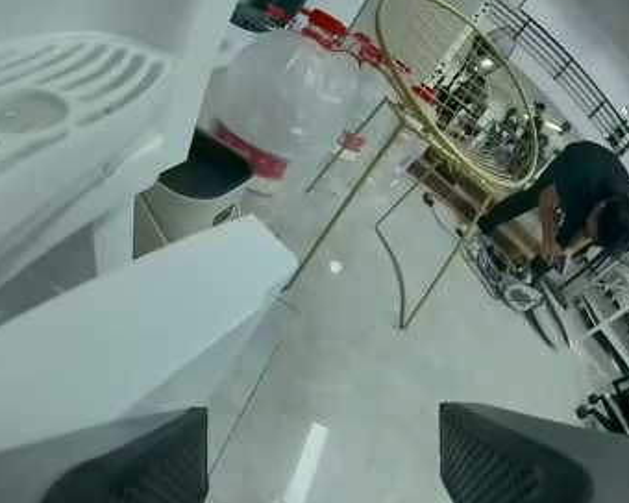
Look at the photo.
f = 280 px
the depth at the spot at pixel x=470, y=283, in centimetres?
120.5 centimetres, roughly.
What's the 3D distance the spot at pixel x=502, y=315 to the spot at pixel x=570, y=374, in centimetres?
They're about 74.9 centimetres apart.
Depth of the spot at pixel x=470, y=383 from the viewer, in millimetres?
Roughly 740 millimetres.
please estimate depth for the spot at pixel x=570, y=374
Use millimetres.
1211 millimetres.
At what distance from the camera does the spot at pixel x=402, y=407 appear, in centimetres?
It's about 57.2 centimetres away.
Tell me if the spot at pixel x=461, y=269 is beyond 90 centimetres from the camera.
yes
